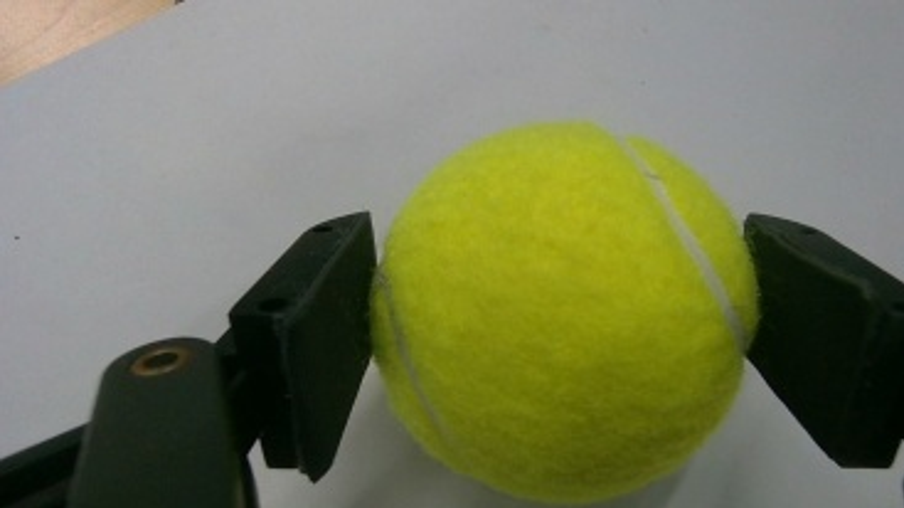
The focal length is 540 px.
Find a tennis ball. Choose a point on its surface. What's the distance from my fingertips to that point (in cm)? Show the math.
Where the fingertips would meet: at (545, 273), depth ≈ 10.8 cm
Tennis ball: at (562, 302), depth ≈ 7.3 cm
Forward = object depth - fingertip depth = 7.3 - 10.8 = -3.5 cm
Right of the fingertips ≈ 0.1 cm
Down from the fingertips ≈ 0.5 cm
Straight-line distance = sqrt(forward^2 + right^2 + down^2) = sqrt((-3.5)^2 + 0.1^2 + 0.5^2) = 3.5 cm
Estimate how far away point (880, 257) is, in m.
0.152
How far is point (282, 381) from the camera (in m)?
0.074
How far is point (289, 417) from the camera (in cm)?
7.6
